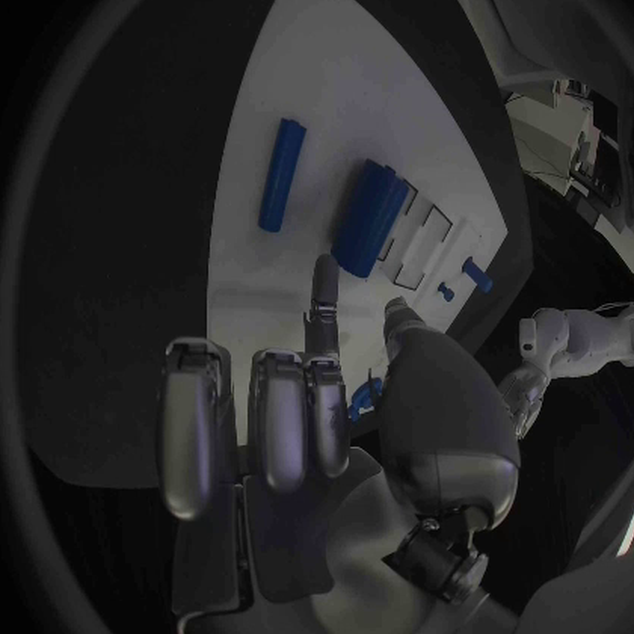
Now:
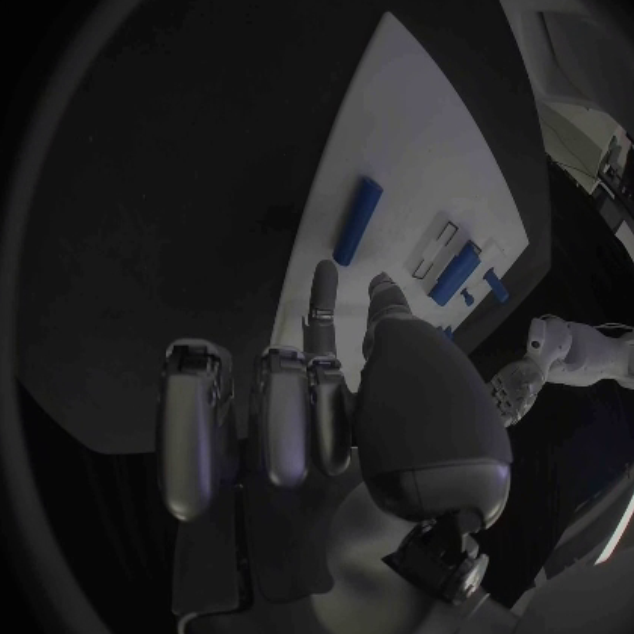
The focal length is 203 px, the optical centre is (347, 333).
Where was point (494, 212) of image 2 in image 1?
[462, 183]
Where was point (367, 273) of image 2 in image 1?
[312, 255]
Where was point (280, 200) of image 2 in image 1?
[197, 162]
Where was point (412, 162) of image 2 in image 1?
[347, 109]
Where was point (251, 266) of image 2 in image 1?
[173, 245]
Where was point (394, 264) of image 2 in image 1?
hidden
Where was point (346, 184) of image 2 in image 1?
[267, 136]
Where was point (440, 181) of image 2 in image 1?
[386, 135]
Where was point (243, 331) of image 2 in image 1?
[176, 332]
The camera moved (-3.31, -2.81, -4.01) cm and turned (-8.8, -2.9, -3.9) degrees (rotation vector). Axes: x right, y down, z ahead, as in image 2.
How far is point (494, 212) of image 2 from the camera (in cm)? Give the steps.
Same point in image 1: (462, 183)
Lens distortion: too large to triangulate
Estimated depth ≈ 18.4 cm
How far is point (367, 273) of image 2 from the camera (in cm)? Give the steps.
Same point in image 1: (312, 255)
Lens distortion: too large to triangulate
Estimated depth ≈ 18.0 cm
